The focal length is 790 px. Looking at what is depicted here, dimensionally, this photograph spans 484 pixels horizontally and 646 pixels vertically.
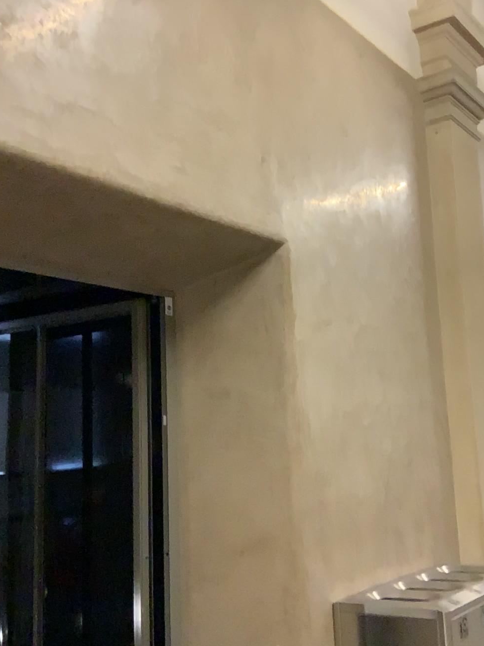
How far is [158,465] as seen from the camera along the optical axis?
12.7 feet

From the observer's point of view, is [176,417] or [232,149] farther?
[176,417]

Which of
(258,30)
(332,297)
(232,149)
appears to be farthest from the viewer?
(332,297)

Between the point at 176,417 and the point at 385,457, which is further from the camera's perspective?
the point at 385,457

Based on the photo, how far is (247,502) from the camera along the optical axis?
373 centimetres

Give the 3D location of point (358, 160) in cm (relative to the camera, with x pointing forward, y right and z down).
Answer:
(460, 69, -96)

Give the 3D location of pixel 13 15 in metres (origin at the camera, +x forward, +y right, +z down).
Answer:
(2.66, -0.76, -1.02)

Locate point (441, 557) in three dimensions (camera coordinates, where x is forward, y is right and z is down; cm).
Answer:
(482, 122, 145)

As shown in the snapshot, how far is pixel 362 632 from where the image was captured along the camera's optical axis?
12.5 feet

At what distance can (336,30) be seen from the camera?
462 centimetres

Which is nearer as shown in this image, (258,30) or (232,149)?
(232,149)

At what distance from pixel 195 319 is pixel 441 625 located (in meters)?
1.81

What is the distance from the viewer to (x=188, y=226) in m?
3.37

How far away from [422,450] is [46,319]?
7.63 ft

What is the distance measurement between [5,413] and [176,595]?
165cm

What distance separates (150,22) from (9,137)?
97cm

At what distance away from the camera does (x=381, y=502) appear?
4.27m

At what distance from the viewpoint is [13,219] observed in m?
2.93

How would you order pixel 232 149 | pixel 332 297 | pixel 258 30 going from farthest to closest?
pixel 332 297 > pixel 258 30 > pixel 232 149

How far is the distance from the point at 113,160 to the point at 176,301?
45.3 inches

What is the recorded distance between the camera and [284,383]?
12.3ft

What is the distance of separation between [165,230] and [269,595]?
1722 millimetres

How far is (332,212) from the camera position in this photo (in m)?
4.27
